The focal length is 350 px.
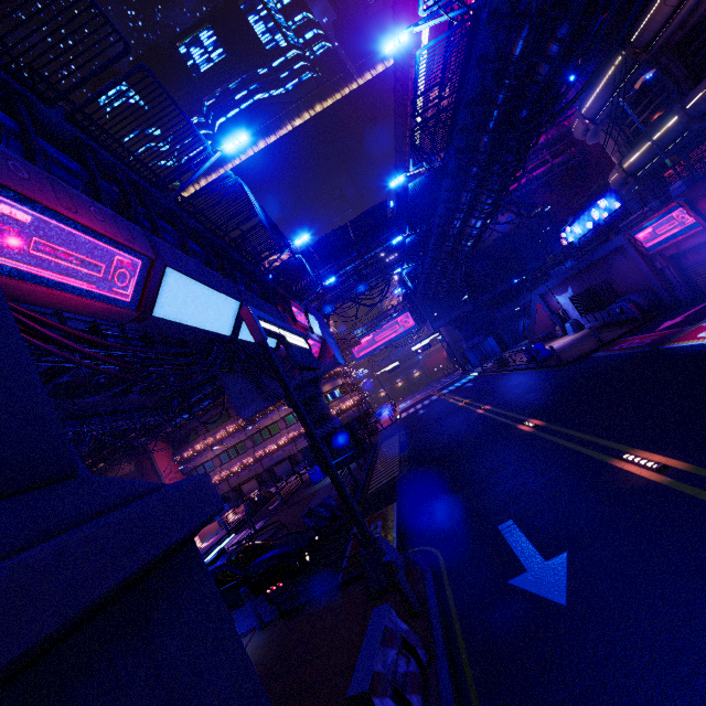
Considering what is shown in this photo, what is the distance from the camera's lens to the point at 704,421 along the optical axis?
294 inches

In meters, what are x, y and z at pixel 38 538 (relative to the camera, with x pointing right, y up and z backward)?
(-2.16, -1.28, -2.43)

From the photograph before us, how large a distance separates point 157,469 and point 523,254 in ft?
176

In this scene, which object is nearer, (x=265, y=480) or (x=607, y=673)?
(x=607, y=673)

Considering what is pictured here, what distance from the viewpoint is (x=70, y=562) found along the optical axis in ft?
7.34

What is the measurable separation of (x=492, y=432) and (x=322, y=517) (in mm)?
8067

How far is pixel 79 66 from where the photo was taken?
7.28 m

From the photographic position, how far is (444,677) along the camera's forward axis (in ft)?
15.6

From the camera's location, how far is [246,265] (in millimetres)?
17391

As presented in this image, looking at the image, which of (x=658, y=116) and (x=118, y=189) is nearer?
(x=118, y=189)

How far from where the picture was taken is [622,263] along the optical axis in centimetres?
2092

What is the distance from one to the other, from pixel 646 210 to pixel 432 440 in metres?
16.3

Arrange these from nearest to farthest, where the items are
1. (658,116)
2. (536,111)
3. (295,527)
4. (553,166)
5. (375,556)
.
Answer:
(375,556)
(536,111)
(295,527)
(658,116)
(553,166)

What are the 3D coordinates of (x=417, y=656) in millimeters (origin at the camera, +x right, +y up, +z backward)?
(928, -4372, -5078)

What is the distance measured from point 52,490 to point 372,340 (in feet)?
216

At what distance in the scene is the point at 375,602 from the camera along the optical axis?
7.35 metres

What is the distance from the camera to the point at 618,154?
78.5ft

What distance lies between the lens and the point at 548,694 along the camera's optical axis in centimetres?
405

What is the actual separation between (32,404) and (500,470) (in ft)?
36.6

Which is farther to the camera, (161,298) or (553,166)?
(553,166)

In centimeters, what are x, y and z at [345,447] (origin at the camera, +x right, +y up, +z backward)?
(-57, -755, -2825)

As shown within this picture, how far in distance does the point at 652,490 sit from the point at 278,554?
31.8 ft

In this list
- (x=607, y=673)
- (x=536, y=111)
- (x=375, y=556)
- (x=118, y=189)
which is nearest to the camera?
(x=607, y=673)
